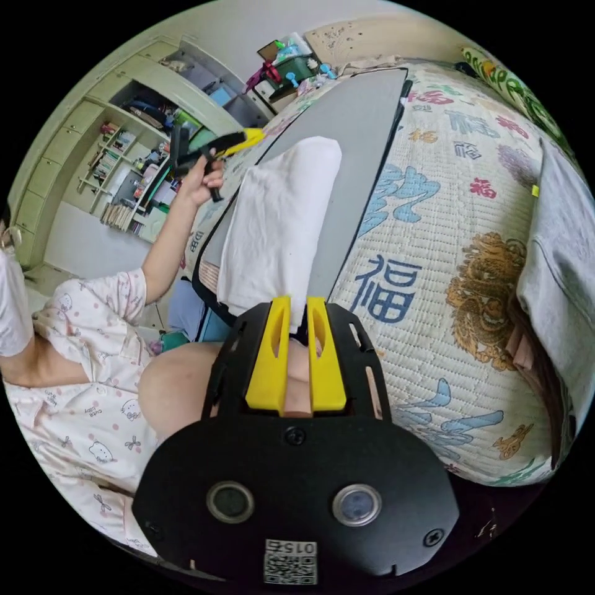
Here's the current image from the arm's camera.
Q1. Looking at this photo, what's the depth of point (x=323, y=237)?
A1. About 298 mm.

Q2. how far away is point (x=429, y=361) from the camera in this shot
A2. About 183 mm.

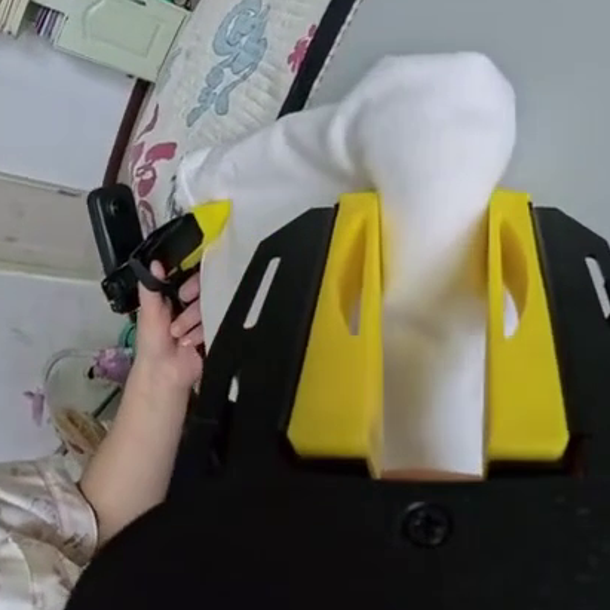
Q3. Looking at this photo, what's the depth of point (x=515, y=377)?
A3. About 67 mm.

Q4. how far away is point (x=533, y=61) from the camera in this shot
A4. About 164 mm.

